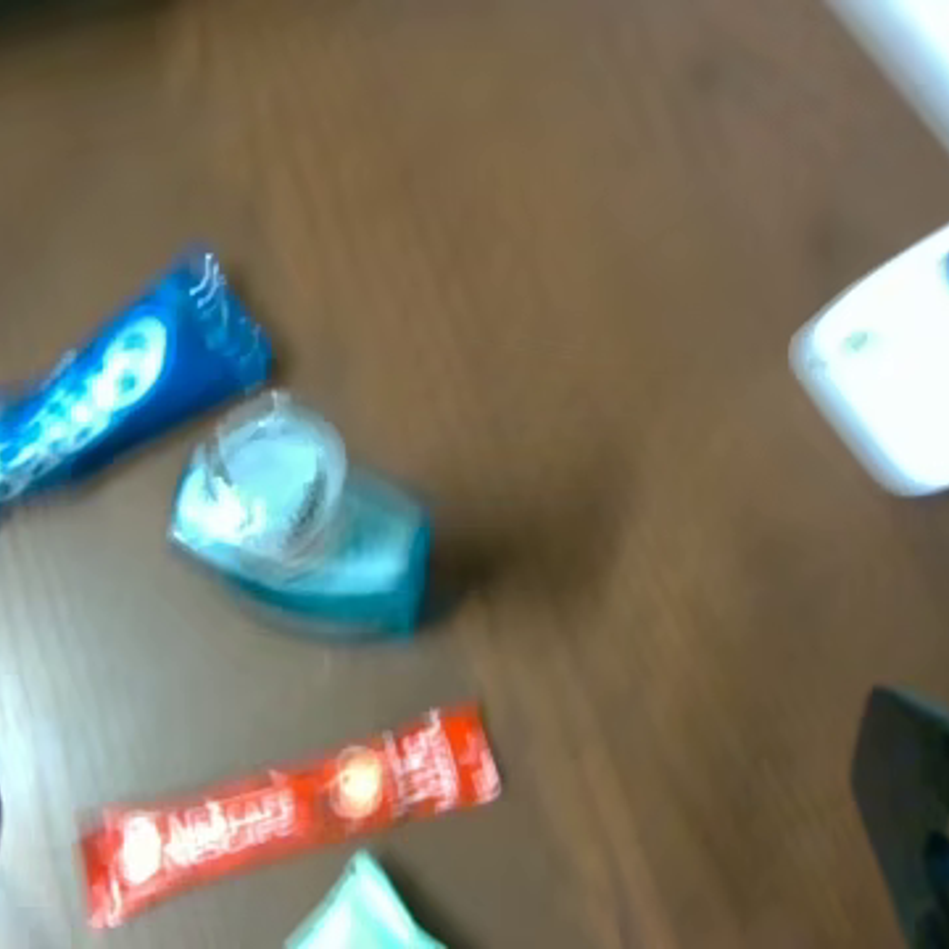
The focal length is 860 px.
Is the red sachet seen at (417,773) still farther away than 10 centimeters along the line the tool tip is pointing?
Answer: Yes
For alignment with the red sachet seen at (417,773), what lateral step should the arm take? (in centimetres) Answer in a sentence.
Answer: Lining my fingers up with the red sachet seen at (417,773) takes a sideways move of 0.5 centimeters to the right.
